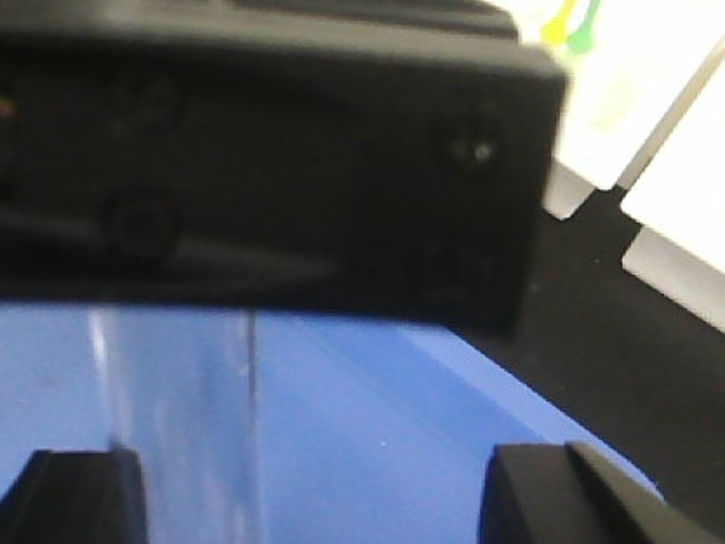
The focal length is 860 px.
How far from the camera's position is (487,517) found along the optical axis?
0.109 meters

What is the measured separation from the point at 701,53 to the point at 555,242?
0.111 metres

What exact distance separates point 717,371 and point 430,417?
15.3cm

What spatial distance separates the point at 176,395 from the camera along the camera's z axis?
146 mm

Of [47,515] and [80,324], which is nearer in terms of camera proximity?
[47,515]

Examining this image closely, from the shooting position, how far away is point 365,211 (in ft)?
0.209

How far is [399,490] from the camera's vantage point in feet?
1.102

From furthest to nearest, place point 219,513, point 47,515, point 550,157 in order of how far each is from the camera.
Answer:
point 219,513, point 47,515, point 550,157

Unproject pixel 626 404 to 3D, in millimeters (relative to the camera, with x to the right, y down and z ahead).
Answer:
(116, 58, 383)

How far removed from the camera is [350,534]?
32.3 cm

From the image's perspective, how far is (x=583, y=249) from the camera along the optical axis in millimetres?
425

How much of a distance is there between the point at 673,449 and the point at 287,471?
0.168 meters

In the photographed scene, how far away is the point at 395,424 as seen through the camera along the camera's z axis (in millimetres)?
337

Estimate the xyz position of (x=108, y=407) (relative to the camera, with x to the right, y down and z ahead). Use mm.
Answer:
(-100, 54, 331)

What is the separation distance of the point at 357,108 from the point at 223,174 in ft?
0.036

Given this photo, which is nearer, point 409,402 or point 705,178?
point 409,402

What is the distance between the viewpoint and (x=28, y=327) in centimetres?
34.6

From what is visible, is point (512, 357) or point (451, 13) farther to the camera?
point (512, 357)

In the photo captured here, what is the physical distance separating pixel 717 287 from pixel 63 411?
27.3cm

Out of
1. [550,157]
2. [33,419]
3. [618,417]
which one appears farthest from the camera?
[618,417]

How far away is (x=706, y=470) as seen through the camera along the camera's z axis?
1.220ft

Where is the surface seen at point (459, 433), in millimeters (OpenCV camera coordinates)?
(37, 62, 327)
